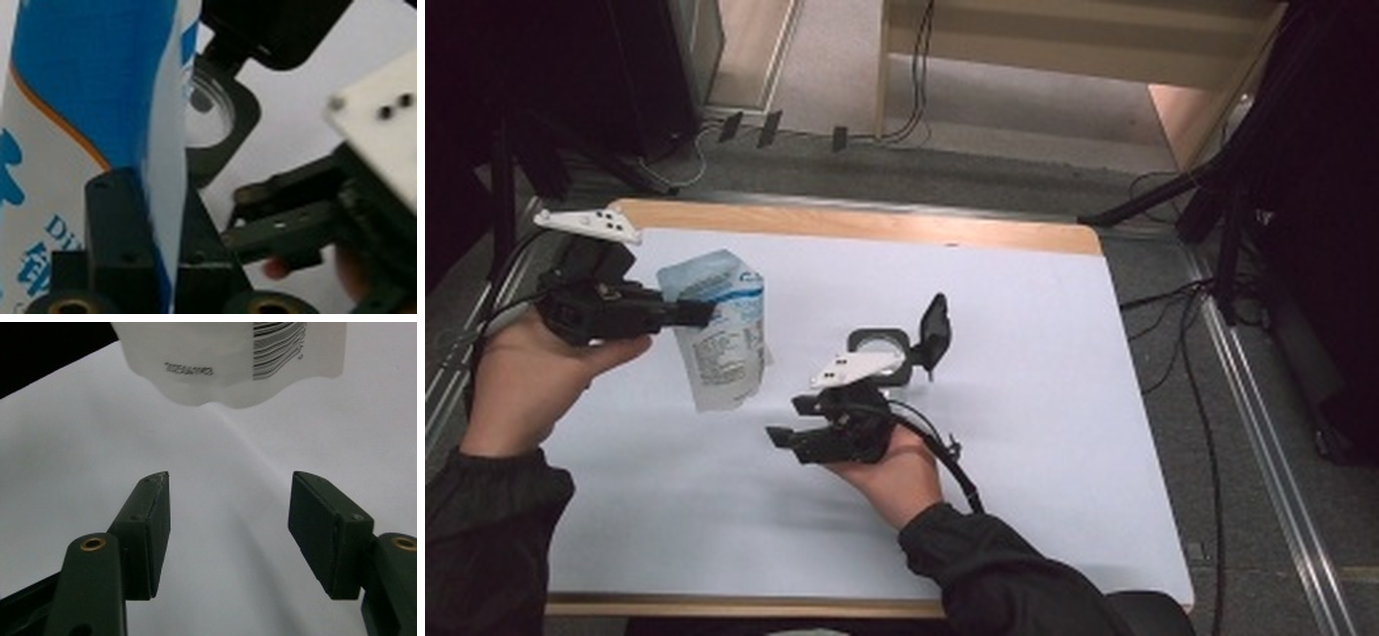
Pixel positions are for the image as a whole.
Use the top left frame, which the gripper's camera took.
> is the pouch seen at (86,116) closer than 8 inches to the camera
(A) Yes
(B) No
(A) Yes
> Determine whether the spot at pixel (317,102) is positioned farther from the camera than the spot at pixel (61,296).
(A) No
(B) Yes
(B) Yes
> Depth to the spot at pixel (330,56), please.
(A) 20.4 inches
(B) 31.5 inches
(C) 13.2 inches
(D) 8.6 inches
(A) 20.4 inches
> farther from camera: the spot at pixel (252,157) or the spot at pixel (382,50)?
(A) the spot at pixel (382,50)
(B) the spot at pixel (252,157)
(A) the spot at pixel (382,50)
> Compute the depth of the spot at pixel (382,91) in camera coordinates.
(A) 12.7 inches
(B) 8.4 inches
(B) 8.4 inches
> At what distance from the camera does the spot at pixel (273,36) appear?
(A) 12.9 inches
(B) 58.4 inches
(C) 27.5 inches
(A) 12.9 inches
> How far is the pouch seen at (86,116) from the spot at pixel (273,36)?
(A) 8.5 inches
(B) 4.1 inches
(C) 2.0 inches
(A) 8.5 inches
